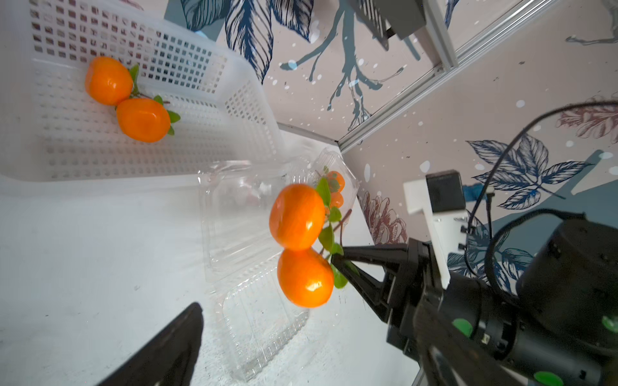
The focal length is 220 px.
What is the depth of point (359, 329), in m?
0.519
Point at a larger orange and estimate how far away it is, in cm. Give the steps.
Pixel: (305, 276)
Edges: (278, 279), (333, 276)
Size in pixels = sqrt((333 - 278)**2 + (279 - 276)**2) = 55 px
Real size ~ 5.5 cm
Distance from the camera = focal length * real size / size in pixels = 220 * 5.5 / 55 = 22.0 cm
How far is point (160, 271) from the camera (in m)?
0.298
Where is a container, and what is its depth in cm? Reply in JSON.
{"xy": [63, 140], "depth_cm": 27.8}
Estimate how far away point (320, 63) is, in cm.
53.4
